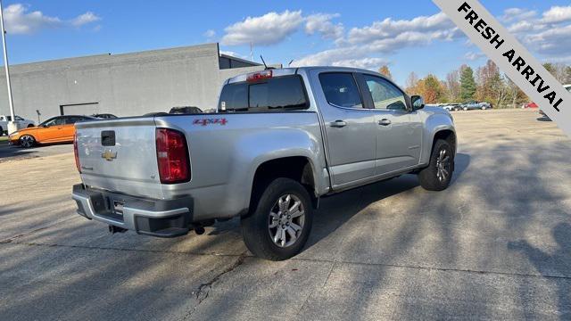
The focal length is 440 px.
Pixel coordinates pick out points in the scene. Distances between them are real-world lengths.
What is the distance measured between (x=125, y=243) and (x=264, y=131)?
2363mm

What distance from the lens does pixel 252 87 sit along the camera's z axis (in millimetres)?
5324

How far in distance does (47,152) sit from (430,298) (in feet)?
61.3

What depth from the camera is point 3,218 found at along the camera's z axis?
22.1 ft

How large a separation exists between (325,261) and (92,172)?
242 centimetres

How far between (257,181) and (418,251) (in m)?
1.74

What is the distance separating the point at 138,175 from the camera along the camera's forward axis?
366cm

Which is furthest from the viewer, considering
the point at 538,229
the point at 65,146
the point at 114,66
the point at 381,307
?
the point at 114,66

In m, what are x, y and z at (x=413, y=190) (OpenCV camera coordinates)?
(2.09, 0.49, 7.16)

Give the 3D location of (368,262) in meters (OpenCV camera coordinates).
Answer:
(0.78, 0.96, 4.14)

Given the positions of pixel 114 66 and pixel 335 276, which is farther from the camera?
pixel 114 66

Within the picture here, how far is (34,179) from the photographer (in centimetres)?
1070

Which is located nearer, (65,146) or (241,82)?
(241,82)

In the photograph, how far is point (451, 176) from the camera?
26.2ft

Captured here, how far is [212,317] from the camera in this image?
3264mm

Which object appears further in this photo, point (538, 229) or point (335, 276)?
point (538, 229)

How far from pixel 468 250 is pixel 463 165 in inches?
226

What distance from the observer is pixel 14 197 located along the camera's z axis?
27.8 feet

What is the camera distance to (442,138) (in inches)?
286

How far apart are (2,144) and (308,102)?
24.9m

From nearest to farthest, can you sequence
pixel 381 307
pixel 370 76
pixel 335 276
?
pixel 381 307
pixel 335 276
pixel 370 76

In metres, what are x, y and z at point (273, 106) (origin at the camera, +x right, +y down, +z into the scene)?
(-0.14, -0.62, 5.02)

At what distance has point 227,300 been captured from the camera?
3555 mm
